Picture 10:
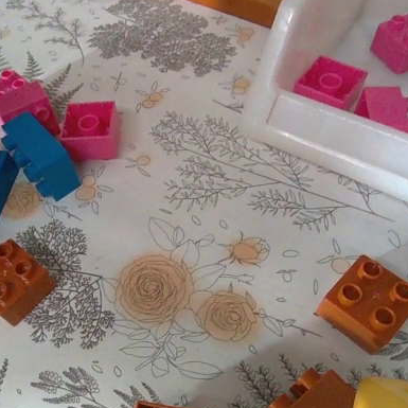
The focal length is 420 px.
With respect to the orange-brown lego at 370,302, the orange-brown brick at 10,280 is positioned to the left in the frame.
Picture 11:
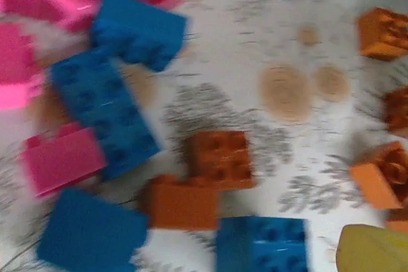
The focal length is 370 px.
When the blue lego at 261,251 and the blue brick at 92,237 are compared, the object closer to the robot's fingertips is the blue brick.
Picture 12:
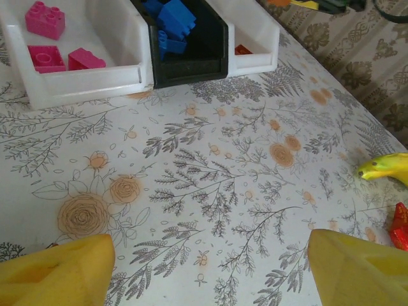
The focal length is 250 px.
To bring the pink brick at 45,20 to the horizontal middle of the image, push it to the right.
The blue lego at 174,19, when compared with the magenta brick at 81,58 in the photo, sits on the right.
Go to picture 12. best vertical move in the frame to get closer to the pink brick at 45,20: up
